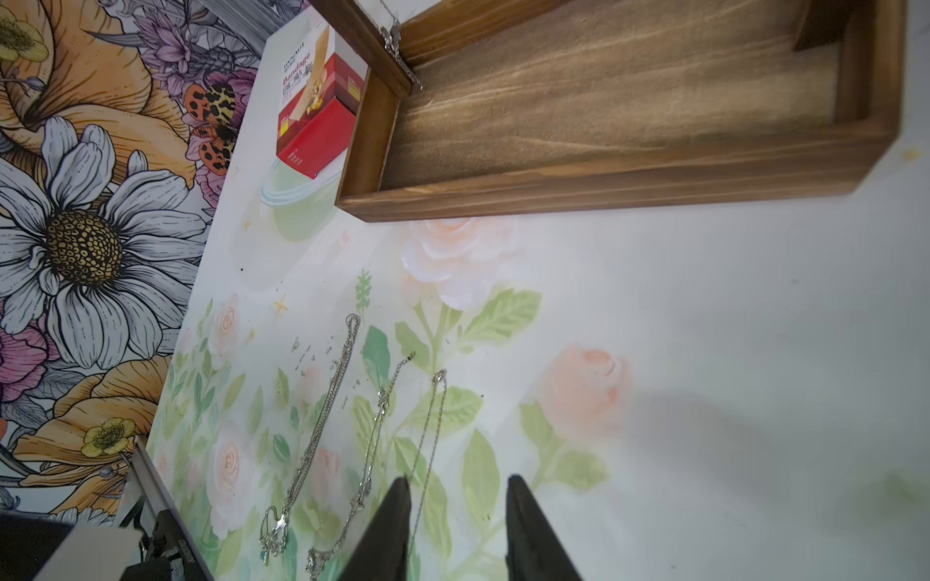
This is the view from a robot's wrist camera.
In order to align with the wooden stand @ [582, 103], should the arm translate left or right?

From what I can see, right.

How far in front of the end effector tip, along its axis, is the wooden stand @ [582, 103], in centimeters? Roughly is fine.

17 centimeters more.

